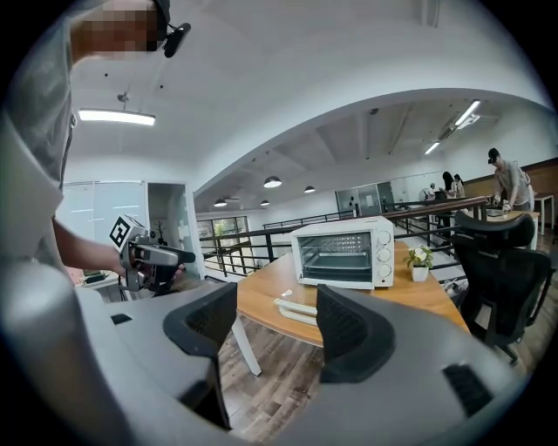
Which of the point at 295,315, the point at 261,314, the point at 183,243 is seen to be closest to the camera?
the point at 295,315

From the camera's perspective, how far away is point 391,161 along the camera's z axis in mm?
4274

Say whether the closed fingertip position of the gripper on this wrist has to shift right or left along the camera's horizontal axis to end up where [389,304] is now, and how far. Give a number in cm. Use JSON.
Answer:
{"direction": "right", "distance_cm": 6.3}

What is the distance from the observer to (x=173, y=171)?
252.8cm

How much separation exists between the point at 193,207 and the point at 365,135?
5.55 metres

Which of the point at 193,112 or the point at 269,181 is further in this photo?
the point at 269,181

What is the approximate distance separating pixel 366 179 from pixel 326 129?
3.15 metres

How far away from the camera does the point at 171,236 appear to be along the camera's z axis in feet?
12.28

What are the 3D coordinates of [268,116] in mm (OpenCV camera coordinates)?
(-168, -1522, 1618)

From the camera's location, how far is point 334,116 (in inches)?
48.18

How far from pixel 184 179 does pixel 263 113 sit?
2.46 meters

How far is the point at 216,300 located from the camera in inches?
2.54

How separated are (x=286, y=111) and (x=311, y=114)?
1.315ft

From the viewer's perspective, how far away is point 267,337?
3.558 ft

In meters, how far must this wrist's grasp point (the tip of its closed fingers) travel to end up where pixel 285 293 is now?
0.55

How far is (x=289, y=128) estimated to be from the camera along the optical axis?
4.738ft

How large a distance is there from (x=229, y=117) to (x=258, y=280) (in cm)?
290.0

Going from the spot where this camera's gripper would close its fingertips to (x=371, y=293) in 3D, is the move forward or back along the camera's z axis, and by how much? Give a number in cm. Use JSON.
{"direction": "forward", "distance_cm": 31.2}

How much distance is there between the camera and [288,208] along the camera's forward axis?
6.77m

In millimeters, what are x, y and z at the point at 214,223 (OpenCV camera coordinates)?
(-3063, 150, 5751)

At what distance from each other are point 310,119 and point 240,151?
1.22 meters

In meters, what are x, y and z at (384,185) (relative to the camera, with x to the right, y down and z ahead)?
(4.606, -1.501, 4.734)

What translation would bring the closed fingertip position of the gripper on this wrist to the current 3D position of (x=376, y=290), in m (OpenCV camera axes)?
(0.400, 0.234, 0.318)

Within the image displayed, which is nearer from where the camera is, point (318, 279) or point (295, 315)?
point (295, 315)

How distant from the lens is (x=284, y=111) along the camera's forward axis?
1463 millimetres

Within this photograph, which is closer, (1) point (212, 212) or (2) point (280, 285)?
(2) point (280, 285)

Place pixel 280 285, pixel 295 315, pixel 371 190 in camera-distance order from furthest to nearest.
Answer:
pixel 371 190
pixel 280 285
pixel 295 315
